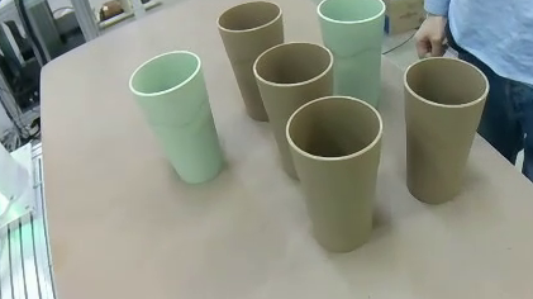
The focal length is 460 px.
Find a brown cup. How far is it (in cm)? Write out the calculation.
Location: (445, 88)
Edge pixels: (407, 130), (475, 130)
Size in the image = 475 − 407 = 68 px
Real size ≈ 7.1 cm
Depth = focal length × real size ÷ size in the image = 460 × 7.1 ÷ 68 = 48.0 cm
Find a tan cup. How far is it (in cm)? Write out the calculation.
Location: (332, 132)
Edge pixels: (298, 174), (376, 174)
Size in the image = 376 − 298 = 78 px
Real size ≈ 7.1 cm
Depth = focal length × real size ÷ size in the image = 460 × 7.1 ÷ 78 = 41.9 cm
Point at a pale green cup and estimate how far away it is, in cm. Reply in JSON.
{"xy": [185, 136], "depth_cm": 51.9}
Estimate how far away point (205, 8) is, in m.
0.91
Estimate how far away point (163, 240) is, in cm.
53.4
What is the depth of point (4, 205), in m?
0.75
